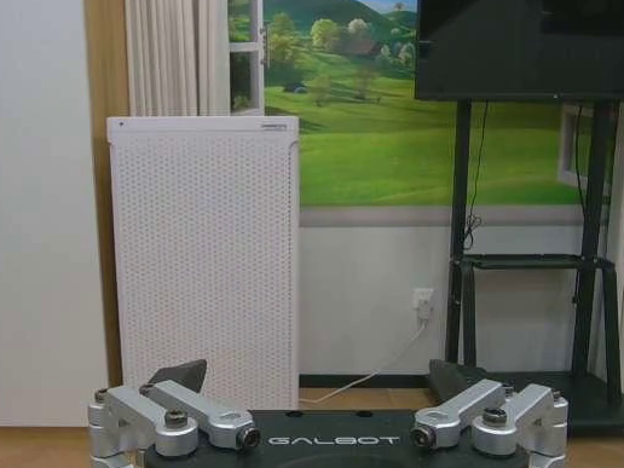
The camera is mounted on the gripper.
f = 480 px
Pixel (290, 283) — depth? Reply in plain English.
Somewhere near 1.44 m.
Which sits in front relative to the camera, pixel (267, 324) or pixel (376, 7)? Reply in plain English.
Pixel (267, 324) is closer to the camera.
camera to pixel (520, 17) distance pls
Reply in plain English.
1.62 m.
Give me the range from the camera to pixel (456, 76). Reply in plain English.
1.64 m, roughly.
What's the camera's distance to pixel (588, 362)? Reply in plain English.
1.99 m from the camera.
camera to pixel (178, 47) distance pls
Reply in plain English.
I'd estimate 1.71 m.
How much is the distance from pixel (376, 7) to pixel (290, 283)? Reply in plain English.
About 1.14 m apart.
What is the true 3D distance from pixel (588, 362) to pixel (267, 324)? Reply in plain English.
About 1.42 m.
